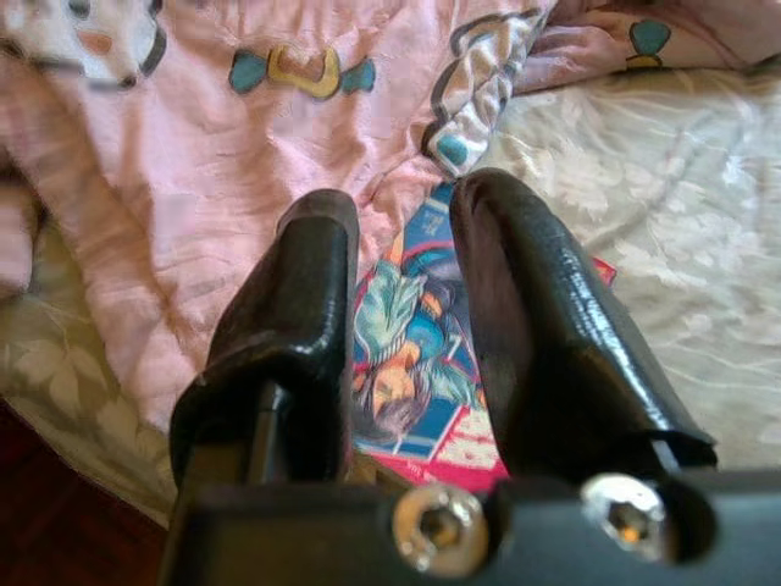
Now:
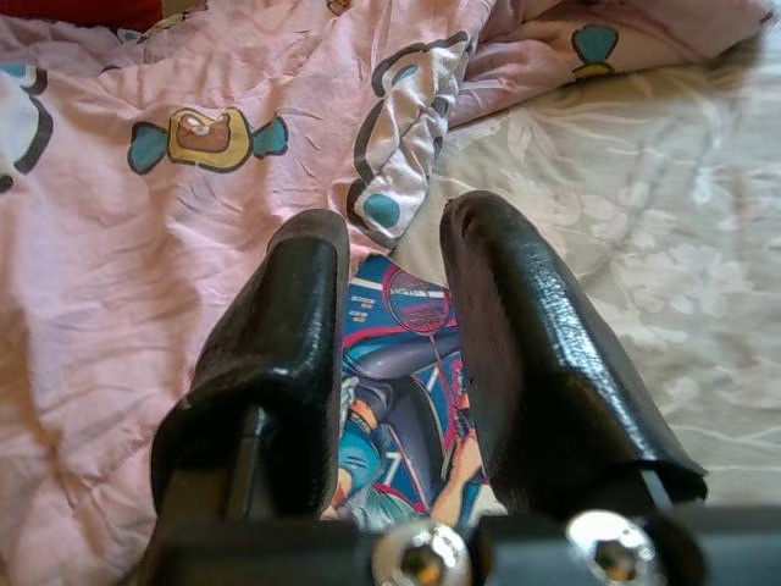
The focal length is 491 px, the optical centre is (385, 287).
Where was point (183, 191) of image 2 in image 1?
[284, 108]
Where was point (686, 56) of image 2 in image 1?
[728, 61]
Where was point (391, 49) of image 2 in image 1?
[470, 16]
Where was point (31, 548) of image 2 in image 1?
[149, 371]
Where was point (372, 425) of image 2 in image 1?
[438, 313]
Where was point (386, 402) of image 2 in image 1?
[450, 297]
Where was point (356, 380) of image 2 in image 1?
[426, 278]
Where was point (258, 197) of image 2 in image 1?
[346, 124]
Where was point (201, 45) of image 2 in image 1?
out of view
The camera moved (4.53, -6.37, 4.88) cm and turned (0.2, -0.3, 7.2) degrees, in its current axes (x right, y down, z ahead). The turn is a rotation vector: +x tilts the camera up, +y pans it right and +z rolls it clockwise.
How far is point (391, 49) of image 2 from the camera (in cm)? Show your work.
Same point in image 1: (470, 16)
Lens distortion: small
Corrected for the turn = (470, 16) rotated by (-0.2, 0.3, -7.2) degrees = (438, 9)
Disparity in x = 438 - 391 = 47 px
Pixels from centre = 438 - 385 = 53 px
Depth = (focal length · move right - pixels from centre · move ahead) / disparity = (491 · 4.53 - 53 · 4.88) / 47 = (2224.23 - 258.64) / 47 = 1965.59 / 47 = 41.8 cm
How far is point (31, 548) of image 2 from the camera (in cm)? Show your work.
Same point in image 1: (149, 371)
Lens distortion: small
Corrected for the turn = (149, 371) rotated by (-0.2, 0.3, -7.2) degrees = (164, 401)
Disparity in y = 401 - 548 = -147 px
Pixels from centre = 401 - 287 = 114 px
Depth = (focal length · move down - pixels from centre · move ahead) / disparity = (491 · (-6.37) - 114 · 4.88) / (-147) = (-3127.67 - 556.32) / (-147) = -3683.99 / (-147) = 25.1 cm
